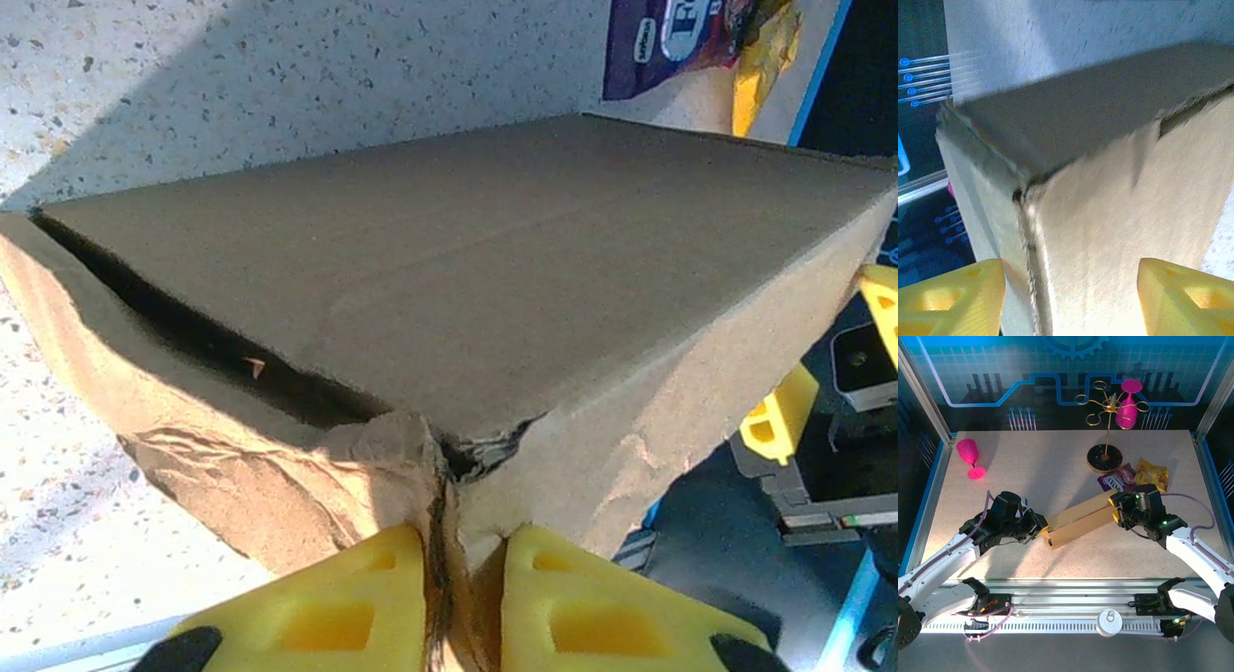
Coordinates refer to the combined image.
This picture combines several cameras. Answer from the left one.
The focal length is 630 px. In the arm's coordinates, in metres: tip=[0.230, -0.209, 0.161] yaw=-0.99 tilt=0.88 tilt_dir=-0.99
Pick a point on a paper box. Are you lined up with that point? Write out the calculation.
Paper box: at (471, 272)
Going straight down, the gripper lands at: (64, 298)
Gap right in the image: about 0.040 m
Gap up in the image: about 0.026 m
Image right, in the arm's axes = (cos(yaw), sin(yaw)) = (cos(-0.99), sin(-0.99)) = (0.549, -0.836)
Image up, in the arm's axes = (-sin(yaw), cos(yaw)) = (0.836, 0.549)
Move = gap right * image right + gap up * image up = 0.040 * (0.549, -0.836) + 0.026 * (0.836, 0.549) = (0.044, -0.019) m
Target = tip + move = (0.230, -0.209) + (0.044, -0.019) = (0.274, -0.228) m
Distance to move = sqrt(0.044^2 + (-0.019)^2) = 0.048 m
Lined up (within 0.02 m)? 0.048 >= 0.02, so no
